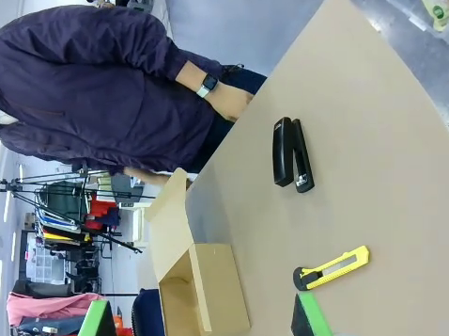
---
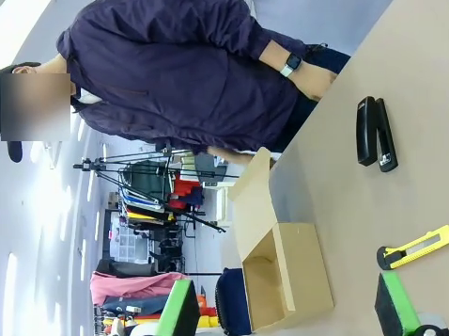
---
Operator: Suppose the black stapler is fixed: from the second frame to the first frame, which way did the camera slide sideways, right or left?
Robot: right
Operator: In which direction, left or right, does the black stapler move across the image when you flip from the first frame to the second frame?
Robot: right
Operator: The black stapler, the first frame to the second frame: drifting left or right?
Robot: right
